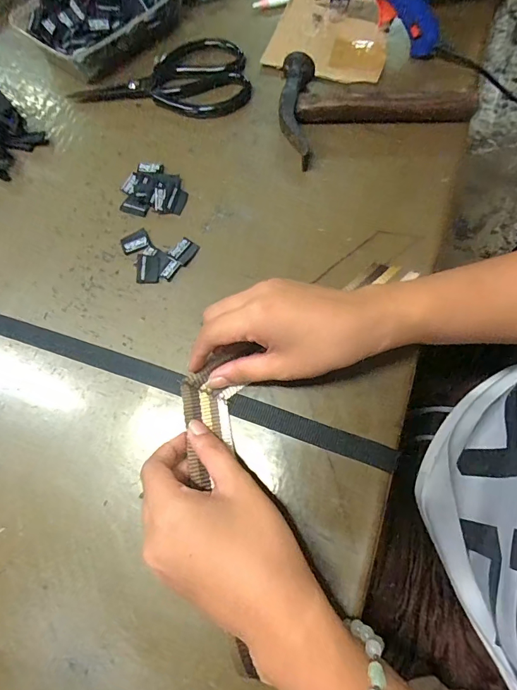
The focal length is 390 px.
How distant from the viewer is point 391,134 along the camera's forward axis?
0.369 metres

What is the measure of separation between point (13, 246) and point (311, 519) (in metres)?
0.339

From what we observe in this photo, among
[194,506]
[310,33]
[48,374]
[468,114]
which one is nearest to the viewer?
[194,506]

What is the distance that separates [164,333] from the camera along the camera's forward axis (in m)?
0.318

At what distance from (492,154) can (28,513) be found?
68.6cm

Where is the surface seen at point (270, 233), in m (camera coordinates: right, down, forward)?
(0.011, -0.099, 0.345)

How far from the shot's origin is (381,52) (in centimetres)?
41.1

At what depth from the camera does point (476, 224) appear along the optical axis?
2.249ft

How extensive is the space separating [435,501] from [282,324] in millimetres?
220

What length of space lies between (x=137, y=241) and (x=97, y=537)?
0.230m

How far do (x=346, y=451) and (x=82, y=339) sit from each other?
221 mm

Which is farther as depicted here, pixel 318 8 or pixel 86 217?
pixel 318 8

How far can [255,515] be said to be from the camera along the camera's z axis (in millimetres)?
220

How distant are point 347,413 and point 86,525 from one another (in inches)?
7.67

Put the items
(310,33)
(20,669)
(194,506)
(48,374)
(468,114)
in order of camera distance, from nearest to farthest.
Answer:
(194,506)
(20,669)
(48,374)
(468,114)
(310,33)

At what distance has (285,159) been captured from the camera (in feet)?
1.217

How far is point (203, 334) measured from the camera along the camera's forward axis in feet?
0.878

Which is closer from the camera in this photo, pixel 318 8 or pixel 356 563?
pixel 356 563

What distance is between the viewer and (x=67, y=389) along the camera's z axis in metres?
0.310

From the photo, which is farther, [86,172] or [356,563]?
[86,172]

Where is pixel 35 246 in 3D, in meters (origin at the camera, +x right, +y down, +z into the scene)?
(-0.200, -0.090, 0.356)

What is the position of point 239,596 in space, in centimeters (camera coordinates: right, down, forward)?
(-0.9, 12.3, 20.3)

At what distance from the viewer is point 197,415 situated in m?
0.290
